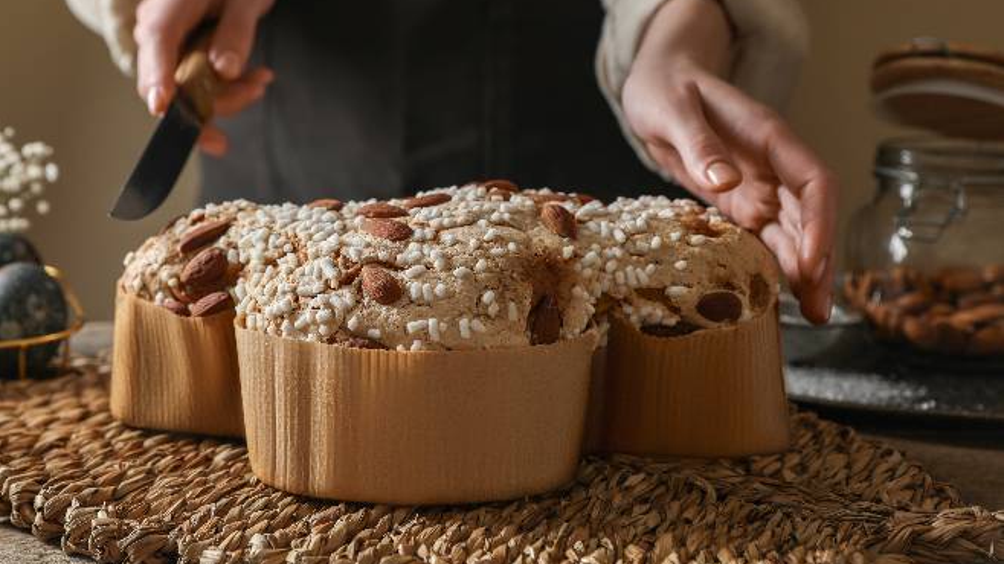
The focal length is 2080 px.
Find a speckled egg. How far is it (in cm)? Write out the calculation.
Position in the image: (19, 317)
Endpoints: (12, 378), (23, 262)
Span in the image = sqrt((23 - 12)**2 + (378 - 262)**2) = 117 px
Actual span ~ 5.5 cm
Distance = focal length * actual span / span in the image = 2080 * 5.5 / 117 = 97.8 cm
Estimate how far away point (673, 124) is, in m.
0.932
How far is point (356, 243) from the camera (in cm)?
83.3
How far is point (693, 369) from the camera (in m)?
0.858
